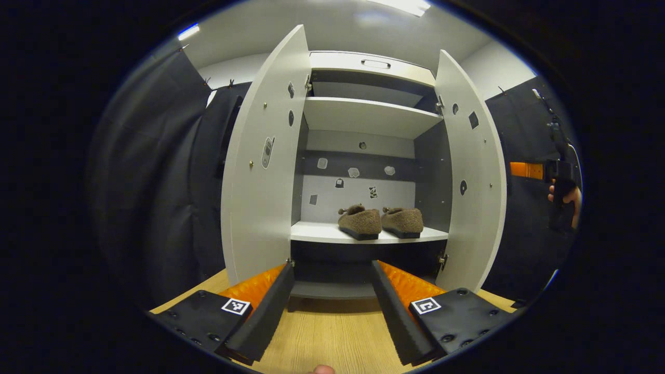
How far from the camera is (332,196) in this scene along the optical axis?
72.5cm

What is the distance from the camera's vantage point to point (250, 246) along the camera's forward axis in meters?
0.197

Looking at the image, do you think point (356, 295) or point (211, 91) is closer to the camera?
point (356, 295)

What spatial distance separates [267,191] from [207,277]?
3.738ft

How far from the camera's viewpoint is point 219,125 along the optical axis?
89.0 centimetres

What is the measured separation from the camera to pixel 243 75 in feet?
3.134

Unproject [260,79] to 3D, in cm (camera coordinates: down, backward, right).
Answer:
(-17.8, -17.1, -10.3)

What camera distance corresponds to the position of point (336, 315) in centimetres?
46.6

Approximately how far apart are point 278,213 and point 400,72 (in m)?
0.710

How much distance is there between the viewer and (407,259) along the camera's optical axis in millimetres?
631

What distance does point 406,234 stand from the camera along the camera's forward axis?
0.392 meters

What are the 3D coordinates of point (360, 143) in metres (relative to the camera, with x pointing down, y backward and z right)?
(-0.241, -0.733, 0.129)

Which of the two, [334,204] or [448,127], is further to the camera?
[334,204]

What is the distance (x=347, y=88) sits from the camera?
1.999ft

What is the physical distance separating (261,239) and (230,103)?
1.263 m

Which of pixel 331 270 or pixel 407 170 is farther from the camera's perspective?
pixel 407 170

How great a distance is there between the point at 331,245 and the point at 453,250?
0.470 meters

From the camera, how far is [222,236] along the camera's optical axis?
0.153 meters

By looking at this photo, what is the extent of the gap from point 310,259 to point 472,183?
68.1 cm

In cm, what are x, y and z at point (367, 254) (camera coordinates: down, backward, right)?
(31.7, -65.7, 15.2)

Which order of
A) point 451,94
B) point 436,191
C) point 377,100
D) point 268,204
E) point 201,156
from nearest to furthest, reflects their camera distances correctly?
point 268,204 < point 451,94 < point 436,191 < point 377,100 < point 201,156

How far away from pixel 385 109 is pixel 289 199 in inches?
18.47

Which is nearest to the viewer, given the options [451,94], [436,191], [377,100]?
[451,94]
